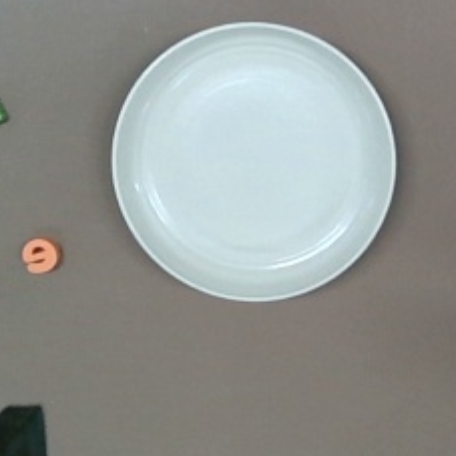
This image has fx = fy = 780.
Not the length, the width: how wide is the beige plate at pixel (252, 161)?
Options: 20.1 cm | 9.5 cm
20.1 cm

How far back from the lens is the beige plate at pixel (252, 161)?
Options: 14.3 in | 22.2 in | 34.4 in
22.2 in

